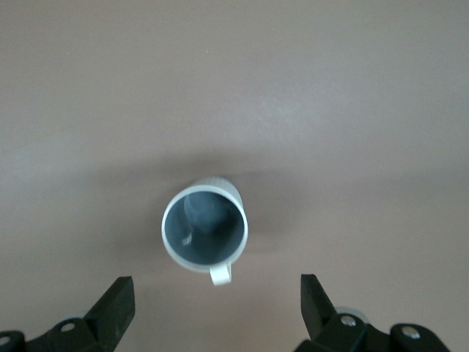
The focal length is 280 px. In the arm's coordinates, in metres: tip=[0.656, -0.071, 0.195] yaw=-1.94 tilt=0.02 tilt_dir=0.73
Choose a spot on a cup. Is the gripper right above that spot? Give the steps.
Cup: pixel (204, 225)
Where the gripper would land: (229, 208)
Error right in the image: about -0.033 m
Error up in the image: about -0.021 m
Image right, in the arm's axes = (cos(yaw), sin(yaw)) = (cos(-1.94), sin(-1.94)) = (-0.361, -0.933)
Image up, in the arm's axes = (-sin(yaw), cos(yaw)) = (0.933, -0.361)
Move = error right * image right + error up * image up = -0.033 * (-0.361, -0.933) + (-0.021) * (0.933, -0.361) = (-0.008, 0.038) m
Target = tip + move = (0.656, -0.071) + (-0.008, 0.038) = (0.648, -0.033) m
Length of the move = sqrt((-0.008)^2 + 0.038^2) = 0.039 m
Lined up (within 0.02 m)? 0.039 >= 0.02, so no
